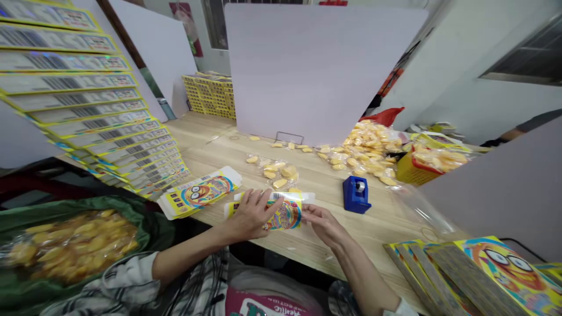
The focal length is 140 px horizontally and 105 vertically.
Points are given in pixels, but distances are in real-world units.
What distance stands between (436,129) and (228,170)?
9.150 feet

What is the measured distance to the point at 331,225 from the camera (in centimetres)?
27.3

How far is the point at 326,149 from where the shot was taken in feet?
2.25

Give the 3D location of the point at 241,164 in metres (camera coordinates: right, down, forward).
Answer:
(-0.162, 0.039, 0.591)

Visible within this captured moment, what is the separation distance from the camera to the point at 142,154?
35.5cm

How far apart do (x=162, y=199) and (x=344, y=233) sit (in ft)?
1.59

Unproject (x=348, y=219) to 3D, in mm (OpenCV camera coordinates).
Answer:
(218, 256, 435)

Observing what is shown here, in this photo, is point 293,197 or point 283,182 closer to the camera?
point 293,197

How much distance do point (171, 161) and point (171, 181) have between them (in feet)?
0.32

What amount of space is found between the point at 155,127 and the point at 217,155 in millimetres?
307

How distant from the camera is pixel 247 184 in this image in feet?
1.65

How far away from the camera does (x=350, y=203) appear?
0.44m

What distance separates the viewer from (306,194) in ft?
1.17

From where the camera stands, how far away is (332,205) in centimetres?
46.8

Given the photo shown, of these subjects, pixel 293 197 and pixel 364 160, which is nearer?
pixel 293 197

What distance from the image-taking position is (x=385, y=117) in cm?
112.7

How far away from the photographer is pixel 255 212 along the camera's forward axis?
29.5 centimetres

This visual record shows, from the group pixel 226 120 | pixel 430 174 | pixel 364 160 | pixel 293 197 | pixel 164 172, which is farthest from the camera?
pixel 226 120

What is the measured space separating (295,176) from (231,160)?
0.967ft

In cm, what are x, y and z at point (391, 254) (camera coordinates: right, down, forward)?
(28.9, 32.9, 35.3)

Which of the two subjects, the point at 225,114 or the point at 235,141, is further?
the point at 225,114

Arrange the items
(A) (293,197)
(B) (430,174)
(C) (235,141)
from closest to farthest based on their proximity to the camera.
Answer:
(A) (293,197), (B) (430,174), (C) (235,141)

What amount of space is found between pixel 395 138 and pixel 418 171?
13.89 inches
